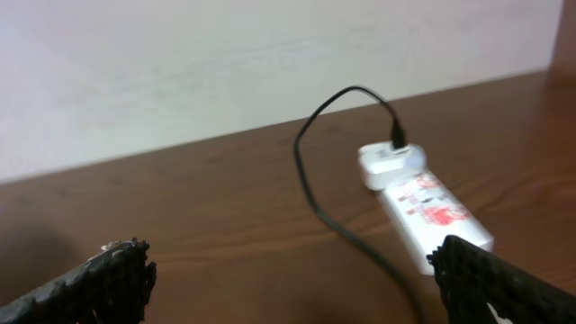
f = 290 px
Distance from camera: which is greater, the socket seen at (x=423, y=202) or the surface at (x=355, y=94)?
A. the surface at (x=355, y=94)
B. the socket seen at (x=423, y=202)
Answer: A.
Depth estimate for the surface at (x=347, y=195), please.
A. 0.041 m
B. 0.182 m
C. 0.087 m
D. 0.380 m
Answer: D.
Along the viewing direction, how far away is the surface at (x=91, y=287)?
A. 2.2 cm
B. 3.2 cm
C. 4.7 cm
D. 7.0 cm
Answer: D.
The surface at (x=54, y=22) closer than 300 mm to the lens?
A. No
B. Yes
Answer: A.
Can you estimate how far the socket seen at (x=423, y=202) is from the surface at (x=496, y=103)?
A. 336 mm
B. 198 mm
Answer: A.
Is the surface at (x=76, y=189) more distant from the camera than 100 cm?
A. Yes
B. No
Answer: B.
